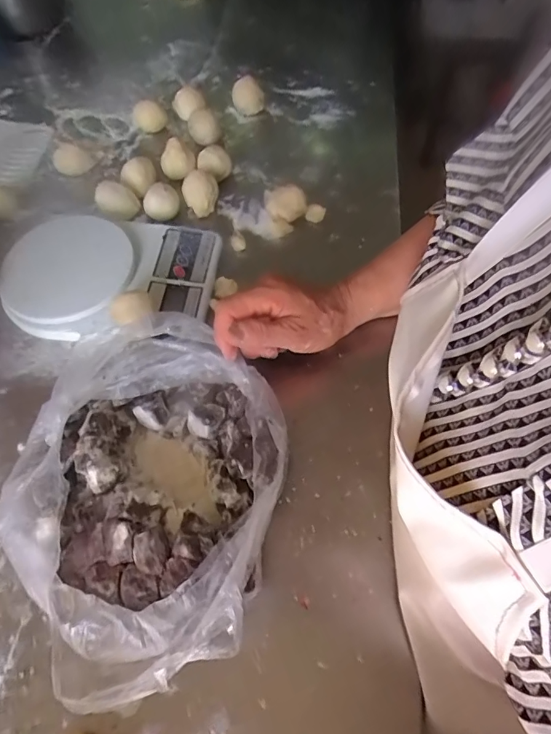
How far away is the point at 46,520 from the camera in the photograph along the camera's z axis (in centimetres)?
32.9

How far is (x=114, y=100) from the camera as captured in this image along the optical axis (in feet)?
2.219

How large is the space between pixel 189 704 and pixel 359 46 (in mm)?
833

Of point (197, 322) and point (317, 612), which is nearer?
point (317, 612)

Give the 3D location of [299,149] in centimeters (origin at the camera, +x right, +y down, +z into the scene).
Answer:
(3.1, -28.1, 59.3)

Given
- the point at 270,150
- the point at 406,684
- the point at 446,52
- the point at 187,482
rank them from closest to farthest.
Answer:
the point at 406,684 < the point at 187,482 < the point at 270,150 < the point at 446,52

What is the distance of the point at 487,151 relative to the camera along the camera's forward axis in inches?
11.11

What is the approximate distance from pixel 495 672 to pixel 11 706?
325 millimetres

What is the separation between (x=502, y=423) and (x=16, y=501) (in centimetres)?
32.5

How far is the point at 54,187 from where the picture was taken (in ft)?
1.857

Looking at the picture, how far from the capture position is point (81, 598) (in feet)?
1.001

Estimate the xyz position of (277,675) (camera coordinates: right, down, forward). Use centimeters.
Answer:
(0.1, 21.7, 32.2)

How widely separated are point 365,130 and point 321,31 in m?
0.247

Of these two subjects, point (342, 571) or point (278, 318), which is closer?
point (342, 571)

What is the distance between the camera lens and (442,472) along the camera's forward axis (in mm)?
246

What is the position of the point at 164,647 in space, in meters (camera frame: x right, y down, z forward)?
(-0.067, 0.170, 0.279)

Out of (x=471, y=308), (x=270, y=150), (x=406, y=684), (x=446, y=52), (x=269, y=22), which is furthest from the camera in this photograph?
(x=446, y=52)

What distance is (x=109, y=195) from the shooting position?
0.520 metres

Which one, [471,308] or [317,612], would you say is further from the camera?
[317,612]

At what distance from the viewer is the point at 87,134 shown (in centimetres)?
62.1

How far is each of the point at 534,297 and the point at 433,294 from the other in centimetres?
6.3

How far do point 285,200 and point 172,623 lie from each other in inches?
16.83

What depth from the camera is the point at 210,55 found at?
709mm
